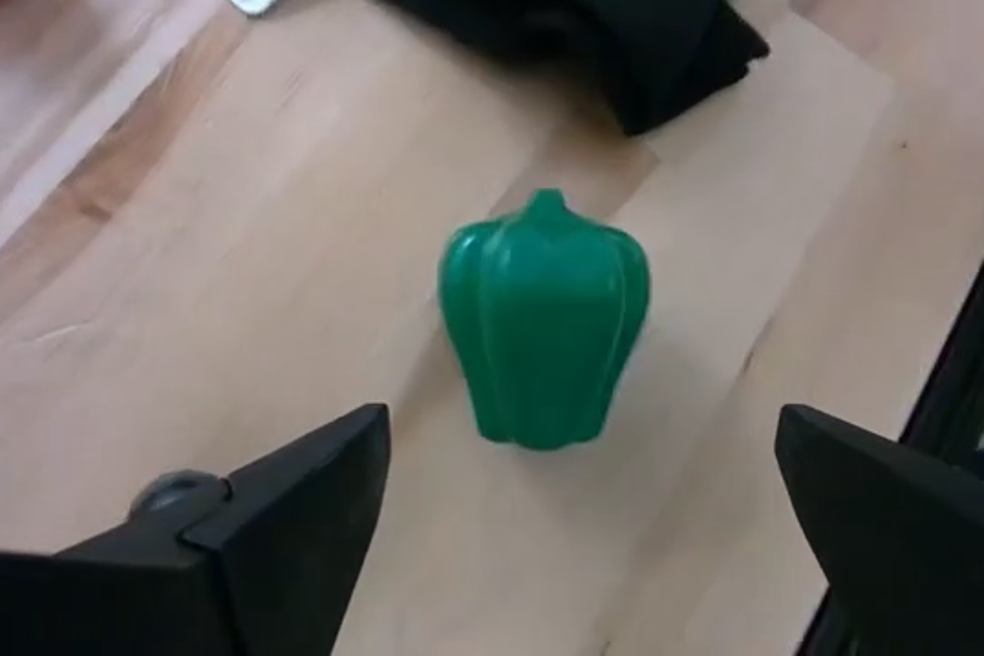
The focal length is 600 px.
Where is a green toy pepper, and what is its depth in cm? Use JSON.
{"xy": [542, 271], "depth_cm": 12.0}
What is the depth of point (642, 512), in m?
0.159
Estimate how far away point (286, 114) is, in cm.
16.3
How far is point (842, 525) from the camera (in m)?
0.089
